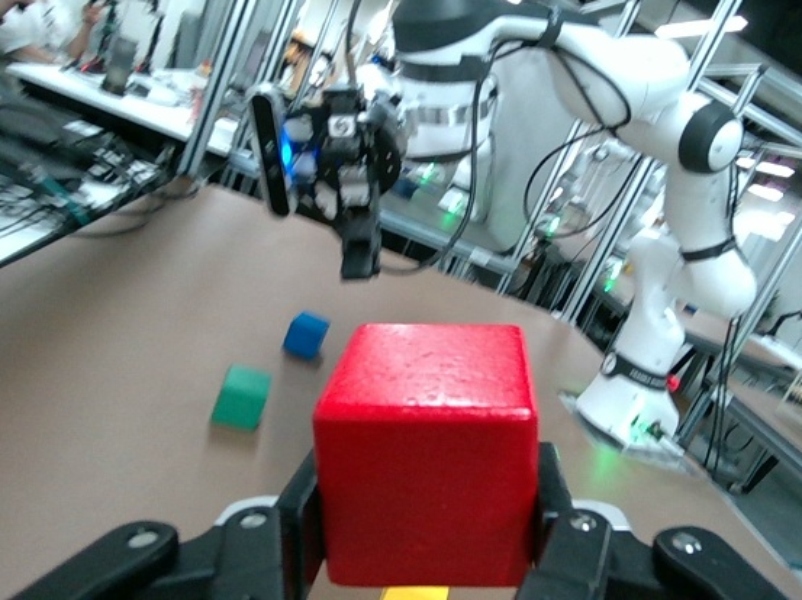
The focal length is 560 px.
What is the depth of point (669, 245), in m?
1.025
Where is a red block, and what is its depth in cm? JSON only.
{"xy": [427, 415], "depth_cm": 12.5}
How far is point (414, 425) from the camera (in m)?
0.124
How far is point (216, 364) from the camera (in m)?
0.727
